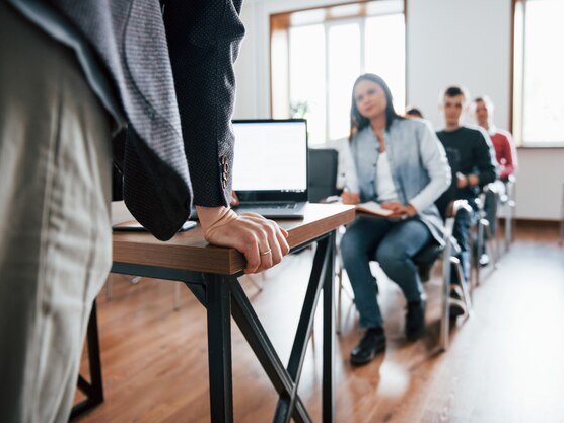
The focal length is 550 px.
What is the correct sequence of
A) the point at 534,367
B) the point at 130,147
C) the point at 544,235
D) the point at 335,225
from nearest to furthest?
the point at 130,147
the point at 335,225
the point at 534,367
the point at 544,235

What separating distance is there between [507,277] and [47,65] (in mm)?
3776

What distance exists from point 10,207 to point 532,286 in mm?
3586

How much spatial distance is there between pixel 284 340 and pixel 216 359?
1.69m

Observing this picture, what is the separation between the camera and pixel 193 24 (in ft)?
2.41

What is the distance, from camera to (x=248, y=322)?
1011 mm

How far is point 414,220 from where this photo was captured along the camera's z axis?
2.62m

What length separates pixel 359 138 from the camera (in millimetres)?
2833

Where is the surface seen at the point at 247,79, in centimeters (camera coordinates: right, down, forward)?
(-48, -181, 756)

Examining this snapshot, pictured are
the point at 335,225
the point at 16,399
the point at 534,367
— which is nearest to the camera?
the point at 16,399

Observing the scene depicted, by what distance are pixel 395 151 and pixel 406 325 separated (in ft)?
2.76

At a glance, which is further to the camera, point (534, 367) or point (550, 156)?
point (550, 156)

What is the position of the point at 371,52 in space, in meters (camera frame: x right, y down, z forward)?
(1.14, -2.03, 7.01)

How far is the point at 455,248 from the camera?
293cm

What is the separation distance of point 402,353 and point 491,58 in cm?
465

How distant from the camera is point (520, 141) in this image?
6.18m

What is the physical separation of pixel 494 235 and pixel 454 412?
9.90ft

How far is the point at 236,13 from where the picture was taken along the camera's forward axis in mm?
768

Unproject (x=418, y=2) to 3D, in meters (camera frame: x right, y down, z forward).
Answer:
(1.57, -2.41, 6.36)

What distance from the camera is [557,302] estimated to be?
10.2 ft

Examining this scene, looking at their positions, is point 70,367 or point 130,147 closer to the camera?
point 70,367

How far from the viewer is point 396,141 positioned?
272 centimetres
